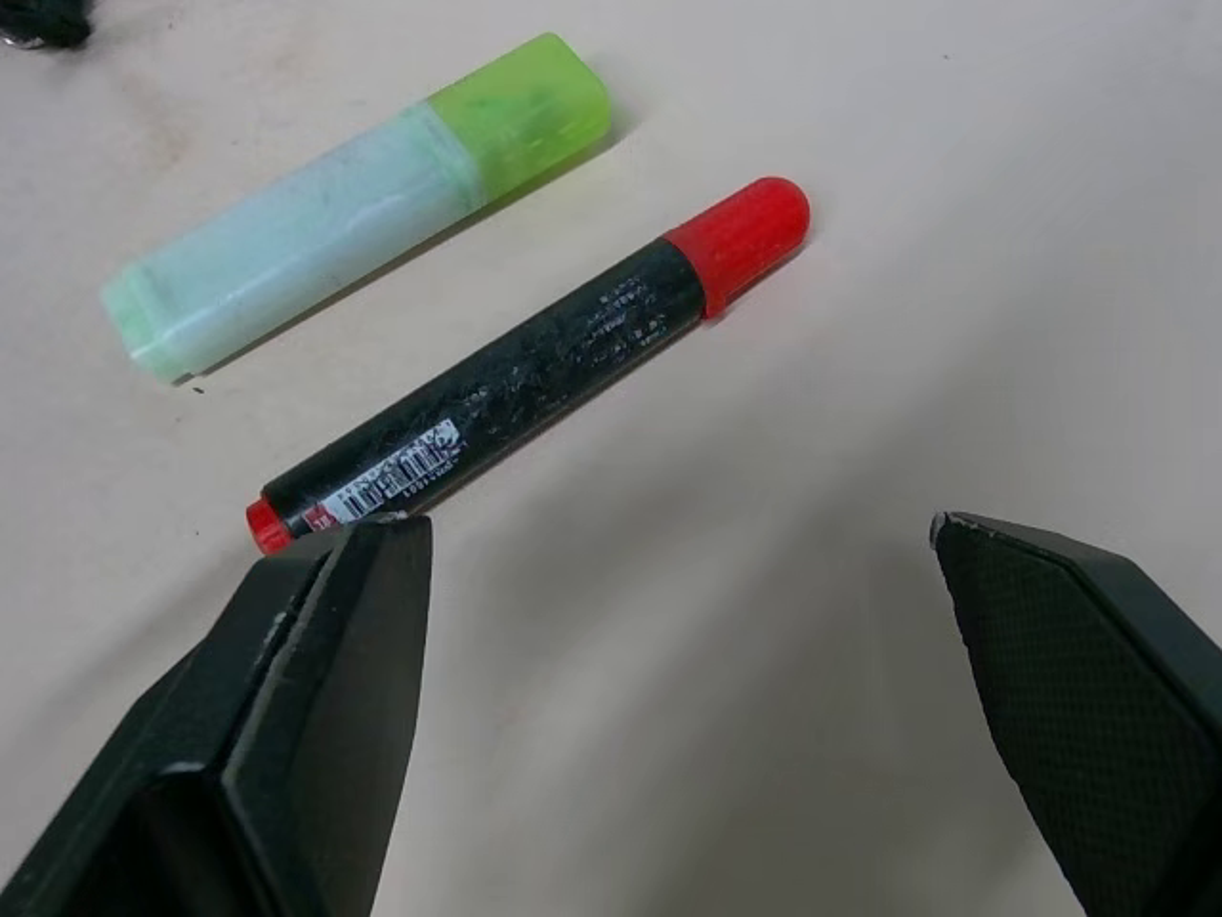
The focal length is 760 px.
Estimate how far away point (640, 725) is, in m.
0.12
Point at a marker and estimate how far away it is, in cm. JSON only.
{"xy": [537, 352], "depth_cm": 12.7}
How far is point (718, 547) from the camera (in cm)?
12.9
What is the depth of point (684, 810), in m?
0.11
